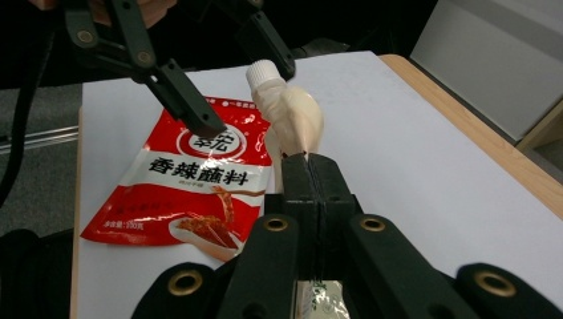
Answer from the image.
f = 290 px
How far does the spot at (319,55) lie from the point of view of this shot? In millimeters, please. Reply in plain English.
The distance between the lens and the spot at (319,55) is 1767 millimetres.
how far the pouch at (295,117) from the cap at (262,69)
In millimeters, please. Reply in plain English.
In the real scene, the pouch at (295,117) and the cap at (262,69) are separated by 45 millimetres, point to point.
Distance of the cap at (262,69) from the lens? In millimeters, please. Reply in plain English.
The cap at (262,69) appears at a camera distance of 163 millimetres.
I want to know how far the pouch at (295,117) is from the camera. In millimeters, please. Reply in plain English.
The camera sees the pouch at (295,117) at a depth of 135 millimetres.
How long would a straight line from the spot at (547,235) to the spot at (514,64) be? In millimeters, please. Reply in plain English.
A string stretched from the spot at (547,235) to the spot at (514,64) would measure 1217 millimetres.
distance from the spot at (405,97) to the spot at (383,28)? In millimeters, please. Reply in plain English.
A straight line from the spot at (405,97) to the spot at (383,28) would be 1177 millimetres long.
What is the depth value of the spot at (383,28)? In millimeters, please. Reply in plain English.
In this image, the depth of the spot at (383,28) is roughly 1454 millimetres.
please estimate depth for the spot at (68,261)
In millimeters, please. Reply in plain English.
The spot at (68,261) lies at roughly 361 millimetres from the camera.
